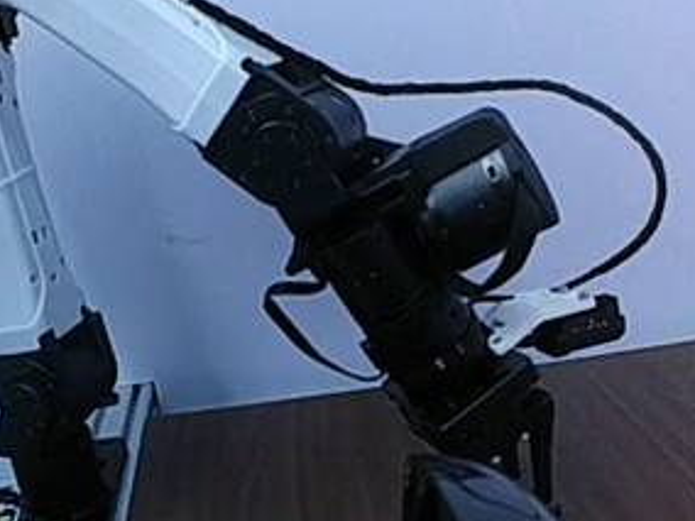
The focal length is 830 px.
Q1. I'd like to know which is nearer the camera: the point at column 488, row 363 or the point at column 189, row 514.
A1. the point at column 488, row 363

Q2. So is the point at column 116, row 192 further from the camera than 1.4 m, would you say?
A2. nope

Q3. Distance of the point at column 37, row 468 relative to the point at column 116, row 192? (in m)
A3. 0.279 m

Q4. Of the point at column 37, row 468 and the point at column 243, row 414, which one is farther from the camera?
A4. the point at column 243, row 414

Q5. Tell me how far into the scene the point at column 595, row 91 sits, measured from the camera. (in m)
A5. 0.746 m

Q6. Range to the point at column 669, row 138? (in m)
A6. 0.769 m

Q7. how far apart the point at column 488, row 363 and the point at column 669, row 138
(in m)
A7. 0.441 m

